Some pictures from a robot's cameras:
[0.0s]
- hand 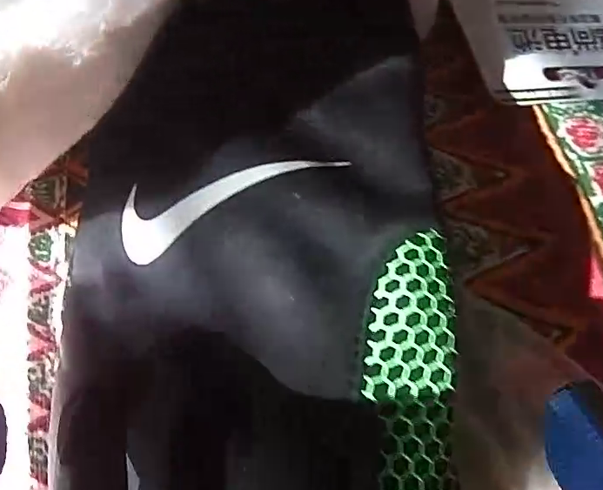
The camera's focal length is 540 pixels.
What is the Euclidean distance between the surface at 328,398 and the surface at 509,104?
roughly 0.124 m

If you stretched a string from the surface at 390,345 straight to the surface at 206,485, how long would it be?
roughly 0.043 m

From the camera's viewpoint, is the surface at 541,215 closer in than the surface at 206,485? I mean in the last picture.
nope

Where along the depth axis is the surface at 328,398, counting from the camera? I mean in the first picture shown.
roughly 0.097 m

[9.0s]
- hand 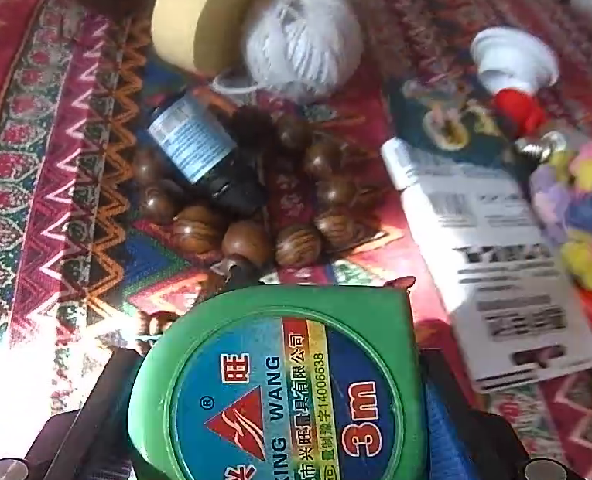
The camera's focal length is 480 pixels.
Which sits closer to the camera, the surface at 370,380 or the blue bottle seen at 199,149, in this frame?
the surface at 370,380

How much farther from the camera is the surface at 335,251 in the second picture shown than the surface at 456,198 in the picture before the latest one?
0.059 m

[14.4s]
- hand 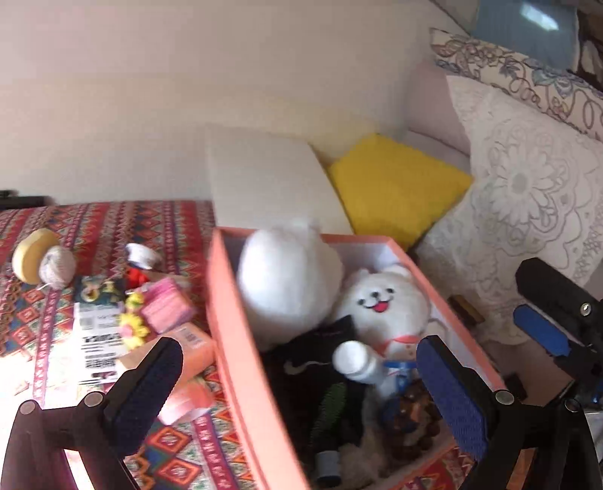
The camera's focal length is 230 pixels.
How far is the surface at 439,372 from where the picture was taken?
roughly 0.067 m

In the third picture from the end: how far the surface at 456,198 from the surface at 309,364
roughly 0.078 m

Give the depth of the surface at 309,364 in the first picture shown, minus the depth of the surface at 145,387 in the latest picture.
0.039 m

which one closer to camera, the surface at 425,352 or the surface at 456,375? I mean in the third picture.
the surface at 456,375

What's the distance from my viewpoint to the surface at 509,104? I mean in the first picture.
roughly 0.172 m

